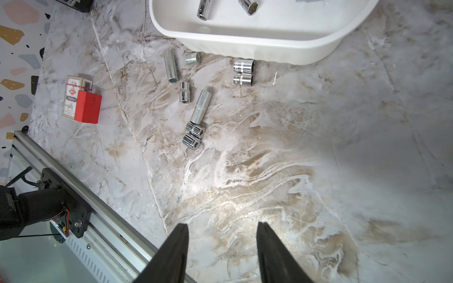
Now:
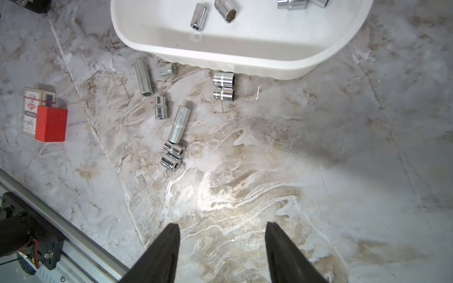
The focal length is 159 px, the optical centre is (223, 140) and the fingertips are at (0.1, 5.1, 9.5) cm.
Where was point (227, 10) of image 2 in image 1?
[250, 3]
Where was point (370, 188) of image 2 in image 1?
[383, 169]
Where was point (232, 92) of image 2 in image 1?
[251, 77]
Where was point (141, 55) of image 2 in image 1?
[169, 46]
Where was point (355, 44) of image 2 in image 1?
[371, 32]
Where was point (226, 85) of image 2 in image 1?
[245, 71]
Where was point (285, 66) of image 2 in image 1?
[301, 45]
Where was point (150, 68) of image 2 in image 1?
[176, 57]
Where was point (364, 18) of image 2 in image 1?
[377, 1]
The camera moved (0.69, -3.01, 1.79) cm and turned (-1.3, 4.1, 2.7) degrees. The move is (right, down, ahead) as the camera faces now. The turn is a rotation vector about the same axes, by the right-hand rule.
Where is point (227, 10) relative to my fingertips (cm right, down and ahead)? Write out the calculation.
Same point in image 1: (250, 3)
Lens distortion: small, but non-square pixels can throw off triangulation
Depth by eye ≈ 19.1 cm
Right of the camera ≈ 0.5 cm
Down from the camera ≈ -14.7 cm
From the fingertips = (right, down, depth) − fingertips = (0.5, -14.7, 19.1) − (0.1, 5.1, 9.5) = (0.4, -19.8, 9.6) cm
Between the fingers? no
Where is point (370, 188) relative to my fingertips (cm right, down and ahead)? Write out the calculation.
Same point in image 1: (383, 169)
Lens distortion: small
Without the rotation = (383, 169) rotated by (1.3, -4.1, -2.7) degrees = (362, 157)
Shift in y = 157 − 188 = -31 px
Pixels from centre = 157 − 140 = 17 px
Depth = (focal length × move down − pixels from centre × move ahead) / shift = (159 × (-3.01) − 17 × 1.79) / (-31) = (-478.59 − 30.43) / (-31) = -509.02 / (-31) = 16.4 cm
Right of the camera ≈ 15.3 cm
Down from the camera ≈ 4.7 cm
From the fingertips = (right, down, depth) − fingertips = (15.3, 4.7, 16.4) − (0.1, 5.1, 9.5) = (15.2, -0.4, 6.9) cm
Between the fingers? no
